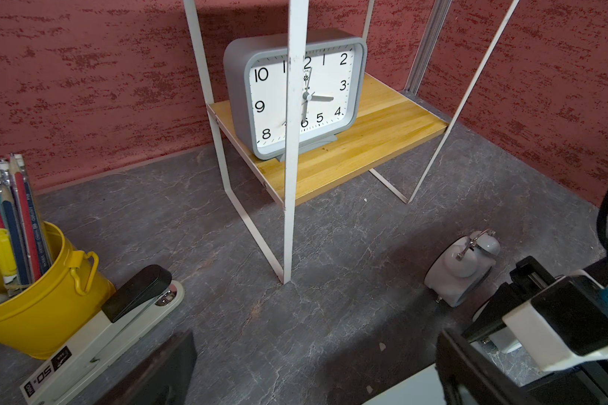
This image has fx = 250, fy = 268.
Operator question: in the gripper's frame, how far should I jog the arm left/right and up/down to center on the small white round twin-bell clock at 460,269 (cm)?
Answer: Move the gripper 17.8 centimetres to the right and 11.7 centimetres down.
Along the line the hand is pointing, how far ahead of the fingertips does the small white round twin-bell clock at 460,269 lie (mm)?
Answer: Estimated 171 millimetres.
